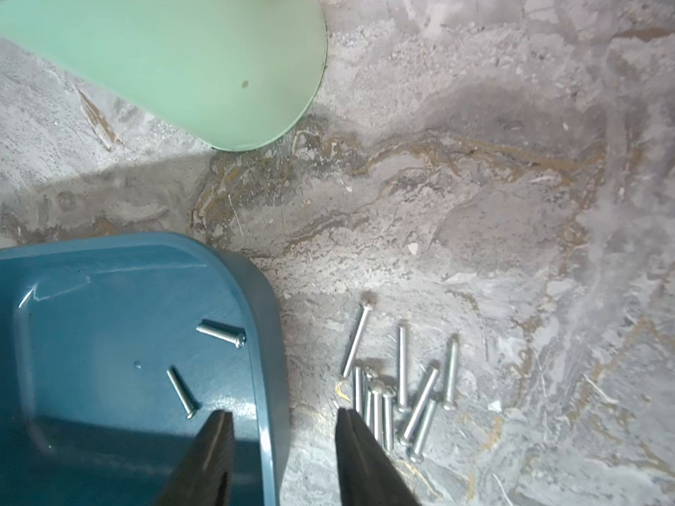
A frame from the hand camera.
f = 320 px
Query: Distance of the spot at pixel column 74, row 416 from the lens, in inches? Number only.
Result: 8.4
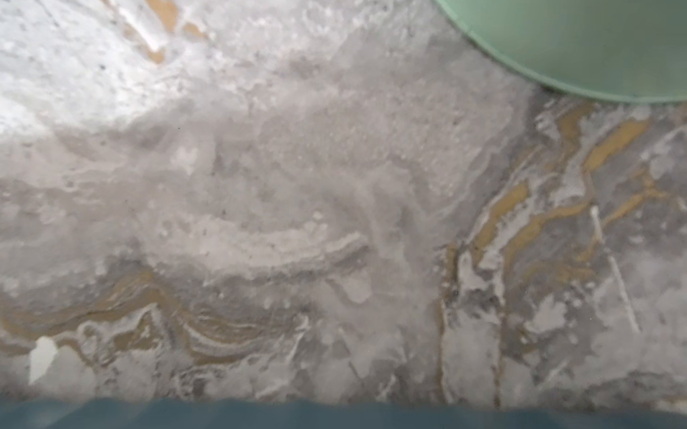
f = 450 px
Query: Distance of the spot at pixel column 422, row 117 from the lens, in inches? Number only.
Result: 4.1
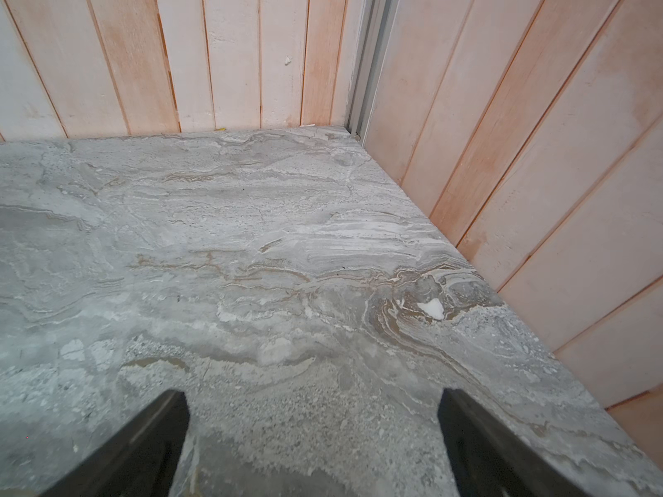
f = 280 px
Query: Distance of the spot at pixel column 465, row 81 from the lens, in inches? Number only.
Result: 12.0
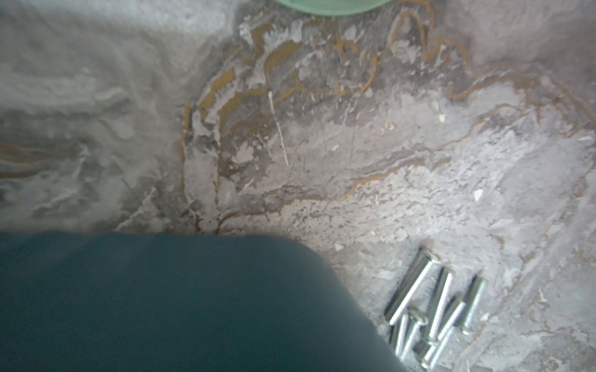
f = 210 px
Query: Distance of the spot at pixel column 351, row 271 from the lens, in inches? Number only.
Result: 4.1
